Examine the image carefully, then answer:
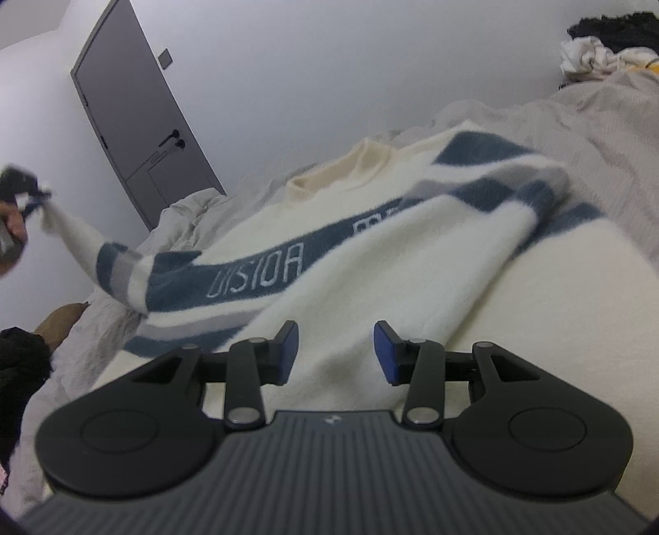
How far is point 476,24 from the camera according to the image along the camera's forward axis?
67.4cm

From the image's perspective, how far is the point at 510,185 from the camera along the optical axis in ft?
0.763

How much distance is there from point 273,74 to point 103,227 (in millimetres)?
1670

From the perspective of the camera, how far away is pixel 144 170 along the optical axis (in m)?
1.638

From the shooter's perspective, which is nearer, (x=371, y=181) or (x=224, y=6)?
(x=371, y=181)

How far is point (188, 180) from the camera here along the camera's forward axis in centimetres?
156.0

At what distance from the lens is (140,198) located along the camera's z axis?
1.834 metres

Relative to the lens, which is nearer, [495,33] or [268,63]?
[495,33]

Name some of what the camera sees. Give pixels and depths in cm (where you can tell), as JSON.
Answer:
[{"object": "grey door", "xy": [136, 123], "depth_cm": 143.3}, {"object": "cream sweater", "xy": [371, 279]}, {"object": "bed", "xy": [576, 135], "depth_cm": 27.7}]

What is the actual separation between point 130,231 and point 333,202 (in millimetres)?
2145

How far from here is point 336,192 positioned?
40.7cm

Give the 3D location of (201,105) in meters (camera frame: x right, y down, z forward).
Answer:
(-0.654, -0.734, 1.237)

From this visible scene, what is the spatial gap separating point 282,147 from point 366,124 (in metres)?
0.396

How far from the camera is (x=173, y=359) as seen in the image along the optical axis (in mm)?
78

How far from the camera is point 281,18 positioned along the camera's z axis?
87.3 cm

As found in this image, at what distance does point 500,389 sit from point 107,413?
9.2 cm

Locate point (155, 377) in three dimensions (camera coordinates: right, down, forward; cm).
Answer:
(-5.1, 3.4, 7.0)

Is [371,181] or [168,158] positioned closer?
[371,181]
